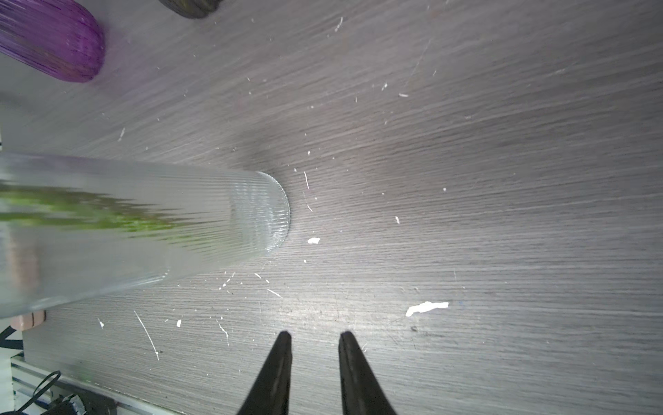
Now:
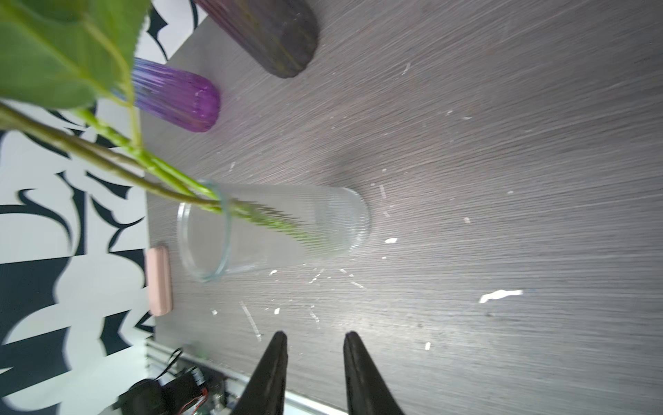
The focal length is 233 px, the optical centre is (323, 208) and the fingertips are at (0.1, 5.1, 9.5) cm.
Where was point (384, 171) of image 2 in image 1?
[308, 154]
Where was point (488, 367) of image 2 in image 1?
[409, 388]
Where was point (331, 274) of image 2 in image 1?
[244, 279]
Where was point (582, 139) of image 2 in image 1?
[521, 131]
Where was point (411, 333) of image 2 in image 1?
[332, 350]
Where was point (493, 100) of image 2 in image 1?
[433, 76]
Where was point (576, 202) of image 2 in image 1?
[509, 205]
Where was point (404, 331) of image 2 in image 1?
[324, 348]
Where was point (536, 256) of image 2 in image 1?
[465, 264]
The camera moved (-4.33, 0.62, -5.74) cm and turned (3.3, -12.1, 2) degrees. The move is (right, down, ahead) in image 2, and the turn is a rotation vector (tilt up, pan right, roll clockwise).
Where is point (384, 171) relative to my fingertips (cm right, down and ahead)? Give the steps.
In image 1: (308, 154)
Lens distortion: small
Without the rotation = (308, 154) rotated by (-3.3, 12.1, -2) degrees = (356, 167)
Shift in x = 356 - 384 = -28 px
Pixels from centre = 356 - 323 = 33 px
Depth = (focal length * move right - pixels from centre * move ahead) / shift = (233 * (-4.33) - 33 * (-5.74)) / (-28) = (-1008.89 - (-189.42)) / (-28) = -819.47 / (-28) = 29.3 cm
Right of the camera: about 7.7 cm
Down from the camera: about -4.4 cm
Offset = (right, down, depth) - fingertips = (7.7, -4.4, 29.3) - (0.1, 5.1, 9.5) = (7.6, -9.5, 19.8) cm
Between the fingers? no
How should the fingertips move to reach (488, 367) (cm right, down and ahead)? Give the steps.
In image 1: (409, 388)
Lens distortion: small
Without the rotation = (409, 388) rotated by (-3.3, 12.1, -2) degrees = (485, 429)
Shift in y = 429 - 367 = 62 px
Pixels from centre = 429 - 208 = 221 px
Depth = (focal length * move down - pixels from centre * move ahead) / shift = (233 * 0.62 - 221 * (-5.74)) / 62 = (144.46 - (-1268.54)) / 62 = 1413 / 62 = 22.8 cm
Right of the camera: about 16.3 cm
Down from the camera: about 14.6 cm
Offset = (right, down, depth) - fingertips = (16.3, 14.6, 22.8) - (0.1, 5.1, 9.5) = (16.2, 9.5, 13.3) cm
Between the fingers? no
